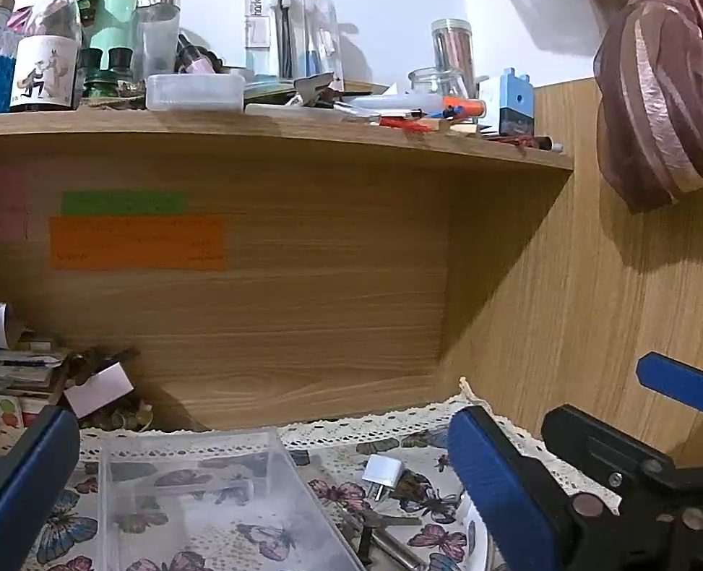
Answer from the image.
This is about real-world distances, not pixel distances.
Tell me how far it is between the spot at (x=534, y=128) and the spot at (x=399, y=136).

around 23.2 cm

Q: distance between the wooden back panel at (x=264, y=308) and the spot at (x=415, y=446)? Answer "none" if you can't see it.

around 25.3 cm

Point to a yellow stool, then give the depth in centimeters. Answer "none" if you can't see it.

none

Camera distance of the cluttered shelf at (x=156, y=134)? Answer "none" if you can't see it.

around 27.0 cm

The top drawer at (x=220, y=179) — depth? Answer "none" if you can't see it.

none

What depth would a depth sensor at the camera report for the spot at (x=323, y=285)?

around 56.1 cm

